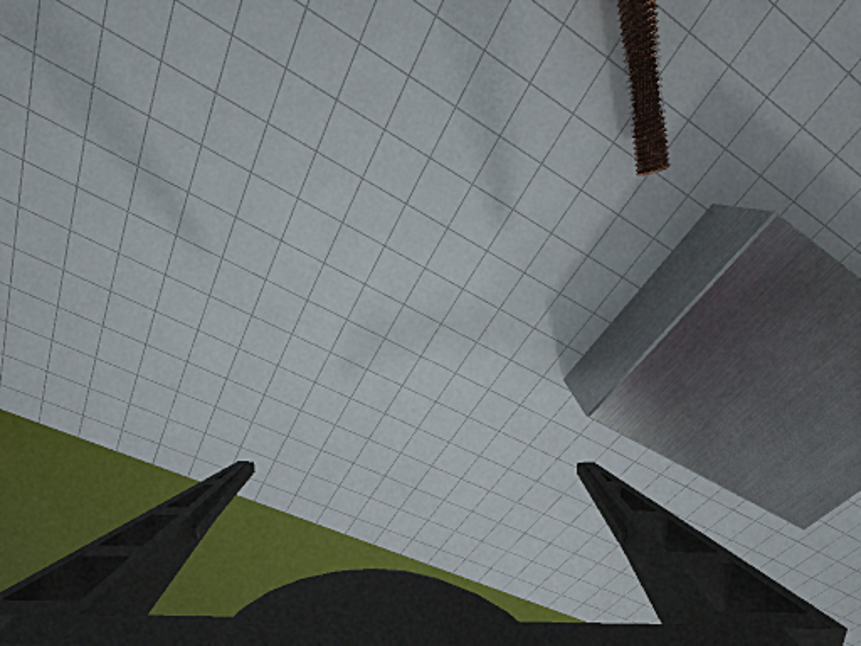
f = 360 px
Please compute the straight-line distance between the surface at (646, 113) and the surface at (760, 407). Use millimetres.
about 116 mm

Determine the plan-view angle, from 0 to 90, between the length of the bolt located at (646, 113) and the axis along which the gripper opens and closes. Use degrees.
about 72°

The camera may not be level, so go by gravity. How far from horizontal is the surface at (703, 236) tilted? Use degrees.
about 90°

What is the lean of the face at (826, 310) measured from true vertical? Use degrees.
about 90°

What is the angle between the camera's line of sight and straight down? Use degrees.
about 23°

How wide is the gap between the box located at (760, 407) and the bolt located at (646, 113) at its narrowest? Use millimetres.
about 30 mm

